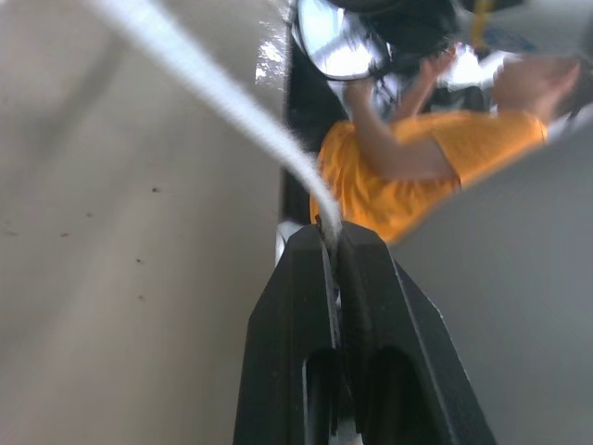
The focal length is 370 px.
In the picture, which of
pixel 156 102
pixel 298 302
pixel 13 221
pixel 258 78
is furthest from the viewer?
pixel 258 78

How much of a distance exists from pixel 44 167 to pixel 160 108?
0.056 meters

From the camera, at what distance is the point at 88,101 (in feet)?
0.392

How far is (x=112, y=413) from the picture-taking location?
91 millimetres

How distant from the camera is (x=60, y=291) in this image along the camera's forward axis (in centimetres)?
9.2

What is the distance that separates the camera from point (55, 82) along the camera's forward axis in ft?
0.367

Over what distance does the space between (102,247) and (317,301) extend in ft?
0.241

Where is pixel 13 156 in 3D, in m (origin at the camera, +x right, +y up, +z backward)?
(-0.076, 0.017, -0.095)

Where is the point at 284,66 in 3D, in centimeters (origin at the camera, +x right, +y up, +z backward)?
(-1.0, 11.1, -26.3)

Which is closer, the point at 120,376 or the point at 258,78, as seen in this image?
the point at 120,376

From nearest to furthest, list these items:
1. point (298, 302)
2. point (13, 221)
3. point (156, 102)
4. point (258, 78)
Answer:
point (298, 302), point (13, 221), point (156, 102), point (258, 78)

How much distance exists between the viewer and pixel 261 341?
61 mm

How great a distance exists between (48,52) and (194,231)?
0.240ft

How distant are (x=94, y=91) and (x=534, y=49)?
0.280 m

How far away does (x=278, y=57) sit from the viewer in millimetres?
259

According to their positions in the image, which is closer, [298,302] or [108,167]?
[298,302]

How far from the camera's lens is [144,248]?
0.116m

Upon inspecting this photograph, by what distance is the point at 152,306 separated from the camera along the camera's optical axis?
111 mm

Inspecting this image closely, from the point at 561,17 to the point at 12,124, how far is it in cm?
30.8

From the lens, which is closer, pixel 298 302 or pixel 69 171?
pixel 298 302

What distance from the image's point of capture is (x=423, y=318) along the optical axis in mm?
63

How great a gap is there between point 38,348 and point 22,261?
2.1 cm

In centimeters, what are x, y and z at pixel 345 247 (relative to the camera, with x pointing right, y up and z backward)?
(1.0, -0.6, -7.7)
